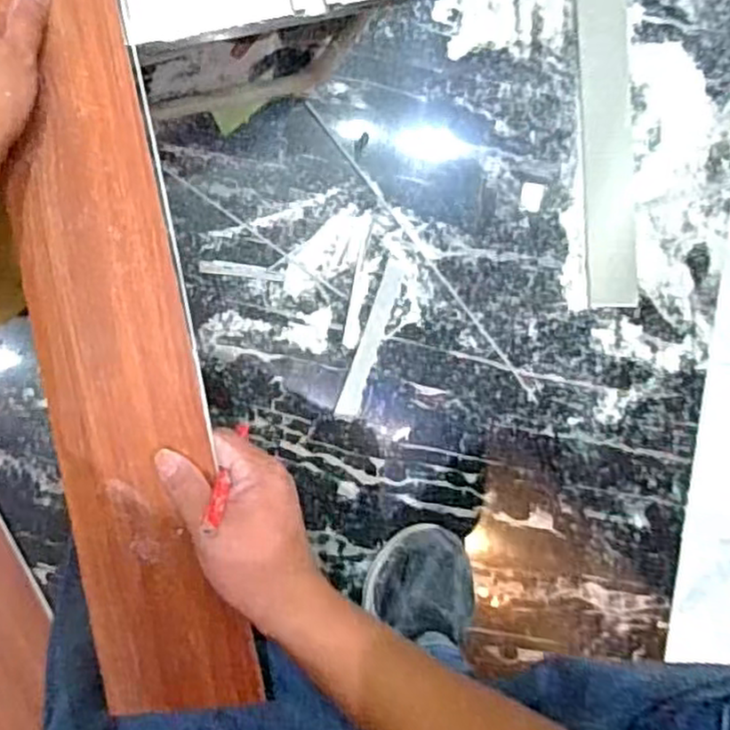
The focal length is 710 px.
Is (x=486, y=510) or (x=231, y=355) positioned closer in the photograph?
(x=231, y=355)

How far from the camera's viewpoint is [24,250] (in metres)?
0.454

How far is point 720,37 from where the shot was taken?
0.917 m

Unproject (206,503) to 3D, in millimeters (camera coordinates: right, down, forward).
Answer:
(-102, 85, 452)

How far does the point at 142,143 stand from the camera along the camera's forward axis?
17.64 inches

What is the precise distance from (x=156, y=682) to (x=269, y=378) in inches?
14.61

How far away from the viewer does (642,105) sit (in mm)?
899

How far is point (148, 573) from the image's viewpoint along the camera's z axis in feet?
1.597

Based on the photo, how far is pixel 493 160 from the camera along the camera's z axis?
0.850m

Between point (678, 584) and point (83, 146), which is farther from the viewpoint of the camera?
point (678, 584)

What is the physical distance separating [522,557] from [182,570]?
1.697ft

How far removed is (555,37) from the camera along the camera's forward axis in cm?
85.6

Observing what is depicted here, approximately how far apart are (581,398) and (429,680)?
1.727ft

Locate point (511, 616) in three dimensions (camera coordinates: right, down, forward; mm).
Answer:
(148, 271, 910)

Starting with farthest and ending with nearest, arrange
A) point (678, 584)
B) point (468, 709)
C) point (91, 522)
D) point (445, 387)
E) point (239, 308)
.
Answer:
1. point (678, 584)
2. point (445, 387)
3. point (239, 308)
4. point (91, 522)
5. point (468, 709)

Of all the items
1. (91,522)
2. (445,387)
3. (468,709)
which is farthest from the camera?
(445,387)

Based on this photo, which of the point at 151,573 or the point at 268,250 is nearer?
the point at 151,573

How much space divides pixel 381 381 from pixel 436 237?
0.176 metres

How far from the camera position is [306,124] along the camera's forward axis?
78.7 cm

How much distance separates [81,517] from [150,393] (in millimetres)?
101

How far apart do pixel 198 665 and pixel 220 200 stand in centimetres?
47.1

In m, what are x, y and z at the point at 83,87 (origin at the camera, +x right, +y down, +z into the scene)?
(-0.194, -0.191, 0.439)

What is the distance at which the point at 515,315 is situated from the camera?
0.876 meters
